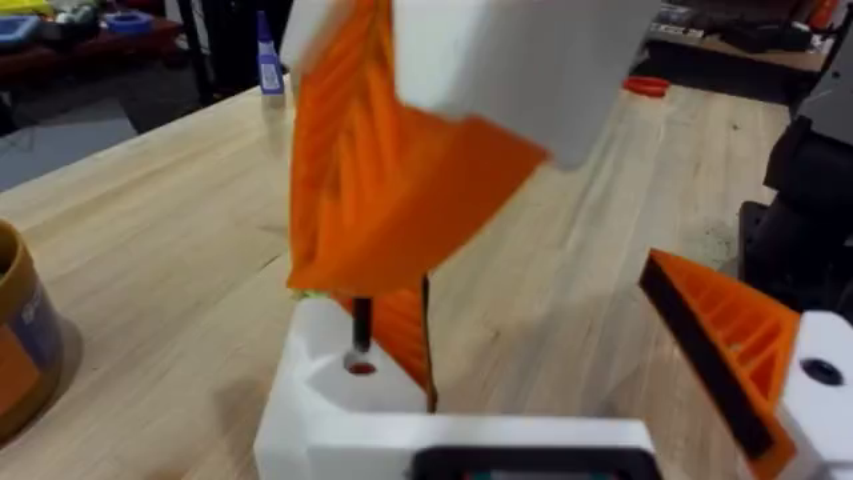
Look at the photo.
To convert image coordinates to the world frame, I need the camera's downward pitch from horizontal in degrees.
Approx. 37°
